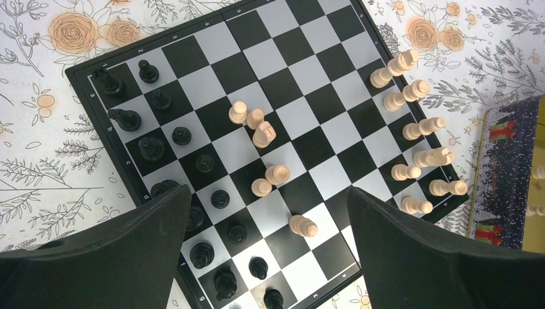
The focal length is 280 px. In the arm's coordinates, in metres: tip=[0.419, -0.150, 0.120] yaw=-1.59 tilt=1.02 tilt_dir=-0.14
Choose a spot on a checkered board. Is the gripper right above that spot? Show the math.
Checkered board: pixel (285, 55)
Where the gripper would land: (249, 193)
Offset right in the image ≈ 0.032 m
Offset up in the image ≈ 0.130 m
Image right, in the arm's axes = (cos(yaw), sin(yaw)) = (cos(-1.59), sin(-1.59)) = (-0.019, -1.000)
Image up, in the arm's axes = (-sin(yaw), cos(yaw)) = (1.000, -0.019)
Move = offset right × image right + offset up × image up = 0.032 × (-0.019, -1.000) + 0.130 × (1.000, -0.019) = (0.129, -0.034) m
Target = tip + move = (0.419, -0.150) + (0.129, -0.034) = (0.548, -0.184) m
Length of the move = √(0.129² + (-0.034)²) = 0.133 m
Lined up (within 0.02 m)? 0.133 ≥ 0.02, so no
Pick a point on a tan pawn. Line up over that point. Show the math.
Tan pawn: pixel (277, 173)
Where the gripper would land: (249, 193)
Offset right in the image ≈ 0.018 m
Offset up in the image ≈ 0.015 m
Image right, in the arm's axes = (cos(yaw), sin(yaw)) = (cos(-1.59), sin(-1.59)) = (-0.019, -1.000)
Image up, in the arm's axes = (-sin(yaw), cos(yaw)) = (1.000, -0.019)
Move = offset right × image right + offset up × image up = 0.018 × (-0.019, -1.000) + 0.015 × (1.000, -0.019) = (0.015, -0.018) m
Target = tip + move = (0.419, -0.150) + (0.015, -0.018) = (0.434, -0.168) m
Length of the move = √(0.015² + (-0.018)²) = 0.023 m
Lined up before moving (within 0.02 m)? 0.023 ≥ 0.02, so no
